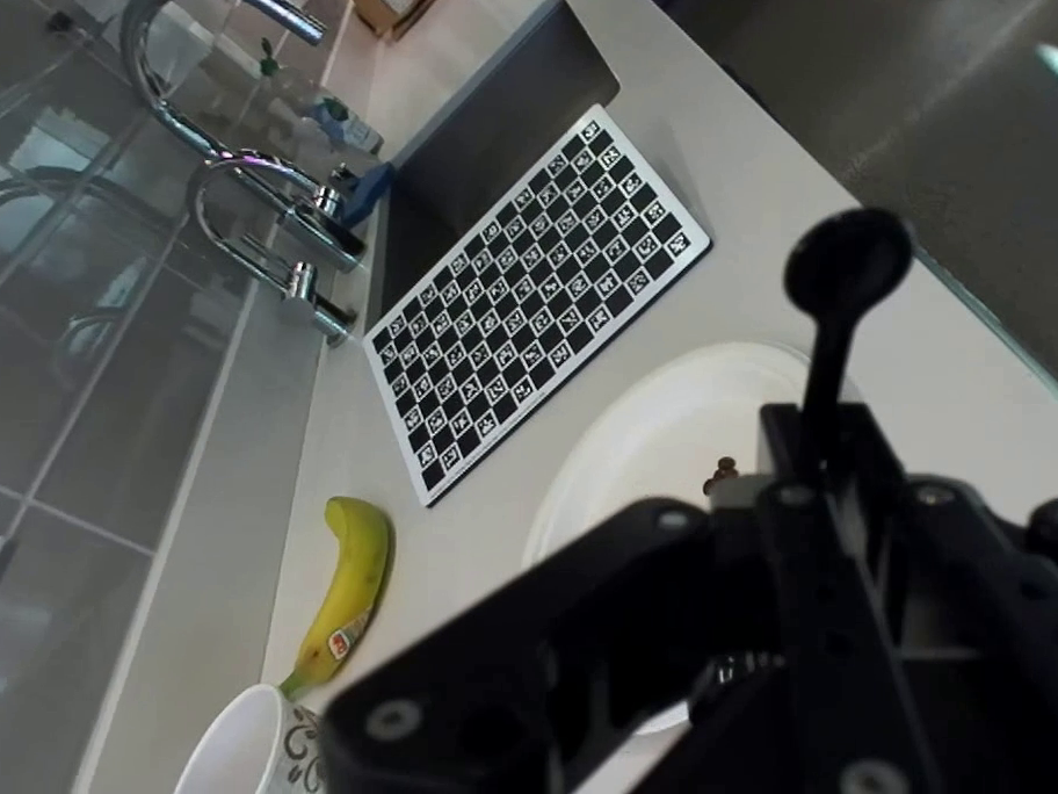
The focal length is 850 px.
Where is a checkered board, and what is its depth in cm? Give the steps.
Location: (586, 240)
Endpoints: (391, 418), (655, 174)
Apparent span = √((655 - 391)² + (418 - 174)²) = 359 px
Real span ≈ 29.6 cm
Depth = focal length · real span / apparent span = 850 · 29.6 / 359 = 70.1 cm
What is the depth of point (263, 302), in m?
1.04
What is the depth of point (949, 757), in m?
0.08
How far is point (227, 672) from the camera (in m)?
0.65
